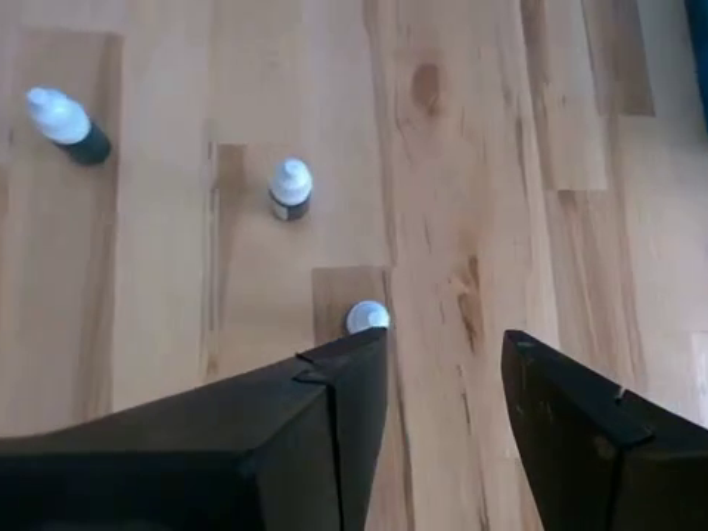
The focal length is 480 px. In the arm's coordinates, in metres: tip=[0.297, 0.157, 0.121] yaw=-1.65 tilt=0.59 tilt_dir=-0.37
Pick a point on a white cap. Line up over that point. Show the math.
White cap: at (58, 112)
Where the gripper would land: (377, 359)
Gap right in the picture: about -0.133 m
Gap up in the picture: about 0.092 m
Picture right, in the arm's axes = (cos(yaw), sin(yaw)) = (cos(-1.65), sin(-1.65)) = (-0.079, -0.997)
Picture up, in the arm's axes = (-sin(yaw), cos(yaw)) = (0.997, -0.079)
Move = gap right * picture right + gap up * picture up = -0.133 * (-0.079, -0.997) + 0.092 * (0.997, -0.079) = (0.102, 0.125) m
Goal = tip + move = (0.297, 0.157) + (0.102, 0.125) = (0.399, 0.282) m
Length of the move = sqrt(0.102^2 + 0.125^2) = 0.161 m
Lined up already (within 0.02 m)? 0.161 >= 0.02, so no
